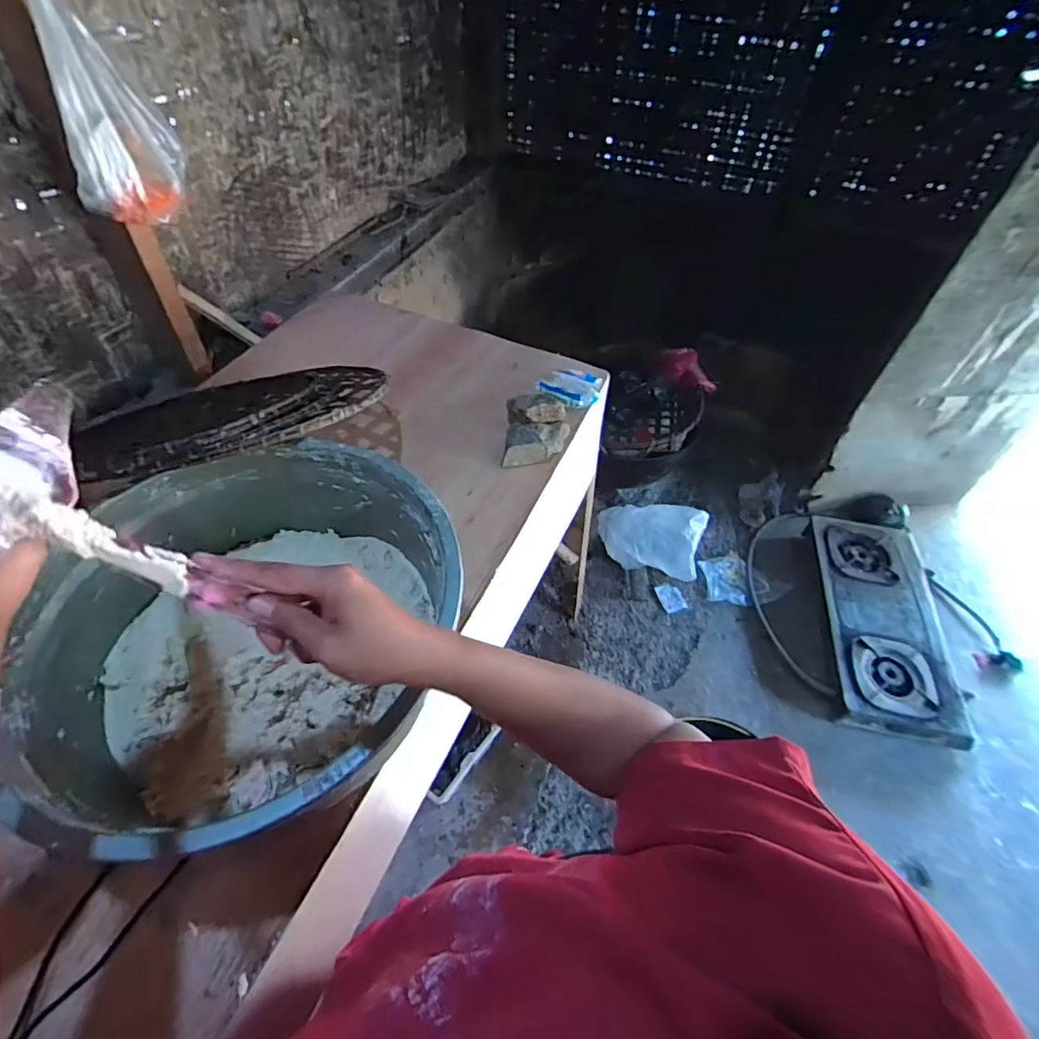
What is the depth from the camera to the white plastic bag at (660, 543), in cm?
172.6
